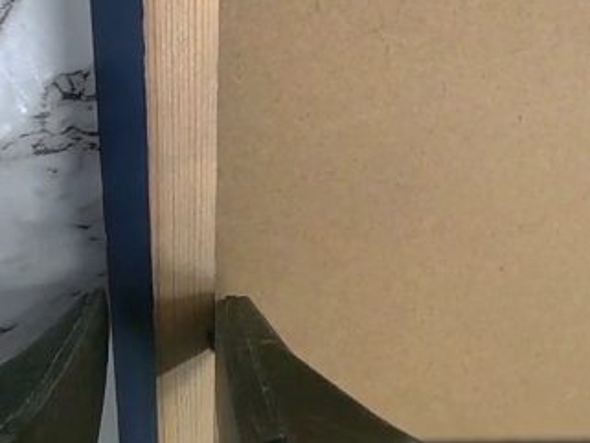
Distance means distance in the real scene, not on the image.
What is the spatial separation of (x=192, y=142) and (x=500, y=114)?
0.089 meters

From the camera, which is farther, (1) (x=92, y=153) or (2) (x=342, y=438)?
(1) (x=92, y=153)

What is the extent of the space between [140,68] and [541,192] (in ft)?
0.413

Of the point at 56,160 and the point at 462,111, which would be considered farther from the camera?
the point at 462,111

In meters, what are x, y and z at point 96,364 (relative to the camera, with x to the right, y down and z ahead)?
(-0.035, 0.025, 0.122)

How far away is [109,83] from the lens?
0.128m

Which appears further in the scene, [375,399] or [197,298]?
[375,399]

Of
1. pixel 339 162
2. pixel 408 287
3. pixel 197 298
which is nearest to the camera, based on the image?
pixel 197 298

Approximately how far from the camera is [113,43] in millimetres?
123

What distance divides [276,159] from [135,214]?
41mm

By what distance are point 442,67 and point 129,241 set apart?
84 millimetres

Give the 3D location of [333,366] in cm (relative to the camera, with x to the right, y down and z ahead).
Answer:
(1.0, 3.9, 19.7)

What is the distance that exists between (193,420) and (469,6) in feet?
0.365

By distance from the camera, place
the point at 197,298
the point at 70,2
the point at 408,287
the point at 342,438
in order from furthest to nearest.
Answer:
the point at 408,287, the point at 197,298, the point at 70,2, the point at 342,438

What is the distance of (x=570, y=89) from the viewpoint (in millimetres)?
193

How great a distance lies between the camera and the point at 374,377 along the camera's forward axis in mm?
206

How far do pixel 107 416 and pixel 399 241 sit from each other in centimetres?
8.5

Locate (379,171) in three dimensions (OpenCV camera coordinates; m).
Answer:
(0.020, -0.012, 0.177)

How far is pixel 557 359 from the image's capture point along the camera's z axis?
243mm

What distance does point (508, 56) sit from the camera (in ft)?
0.586

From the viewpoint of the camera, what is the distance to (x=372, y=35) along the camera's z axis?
160 millimetres

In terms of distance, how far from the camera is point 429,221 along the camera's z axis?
190 mm

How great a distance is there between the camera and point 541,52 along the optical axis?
0.600 feet
